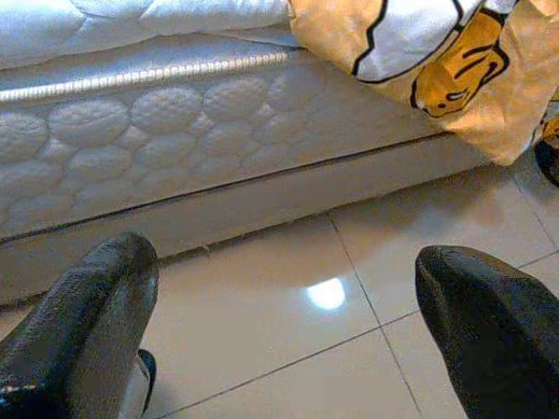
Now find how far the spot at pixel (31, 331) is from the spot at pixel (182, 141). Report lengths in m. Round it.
The spot at pixel (182, 141) and the spot at pixel (31, 331) are 0.41 meters apart.
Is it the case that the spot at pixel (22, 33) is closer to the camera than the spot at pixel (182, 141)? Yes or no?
yes
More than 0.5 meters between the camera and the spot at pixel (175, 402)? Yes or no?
yes
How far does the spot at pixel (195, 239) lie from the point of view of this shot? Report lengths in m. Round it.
Measured from the camera, the spot at pixel (195, 239) is 0.76 meters away.
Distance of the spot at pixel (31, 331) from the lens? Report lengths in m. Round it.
In camera coordinates, the spot at pixel (31, 331) has a depth of 0.06 meters.
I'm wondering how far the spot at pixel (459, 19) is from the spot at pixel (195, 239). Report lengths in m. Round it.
In the real scene, the spot at pixel (195, 239) and the spot at pixel (459, 19) are separated by 0.51 meters, point to point.
